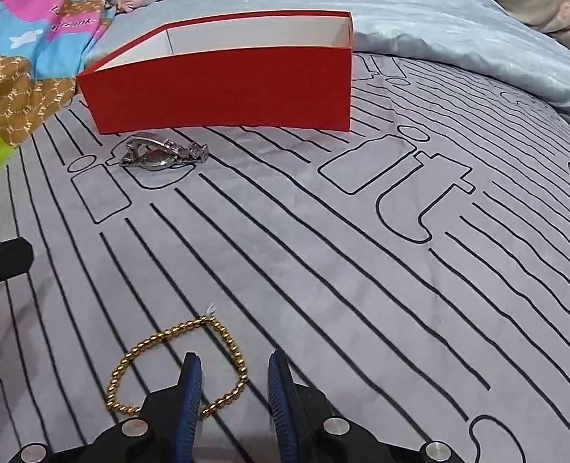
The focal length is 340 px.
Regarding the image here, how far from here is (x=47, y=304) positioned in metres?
0.151

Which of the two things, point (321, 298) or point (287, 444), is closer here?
point (287, 444)

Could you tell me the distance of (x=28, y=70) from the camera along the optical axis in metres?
0.372

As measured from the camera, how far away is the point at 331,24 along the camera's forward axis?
1.094ft

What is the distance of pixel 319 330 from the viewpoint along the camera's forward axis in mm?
140

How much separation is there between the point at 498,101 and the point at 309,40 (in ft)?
0.736

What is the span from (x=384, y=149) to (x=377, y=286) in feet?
0.369

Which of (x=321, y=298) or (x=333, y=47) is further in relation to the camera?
(x=333, y=47)

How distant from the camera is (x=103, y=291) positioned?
0.513ft

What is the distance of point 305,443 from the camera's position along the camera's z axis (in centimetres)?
6.8

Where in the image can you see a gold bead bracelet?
(179, 367)

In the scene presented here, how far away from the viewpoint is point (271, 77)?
0.221 m

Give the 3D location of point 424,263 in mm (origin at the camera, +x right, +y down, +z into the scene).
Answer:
(71, 14, 161)

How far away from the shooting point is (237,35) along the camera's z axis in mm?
359

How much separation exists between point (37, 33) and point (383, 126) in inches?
22.83

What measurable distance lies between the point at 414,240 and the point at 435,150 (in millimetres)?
95

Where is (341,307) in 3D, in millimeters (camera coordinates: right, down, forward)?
(26, 33, 146)

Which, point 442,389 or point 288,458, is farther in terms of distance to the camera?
point 442,389
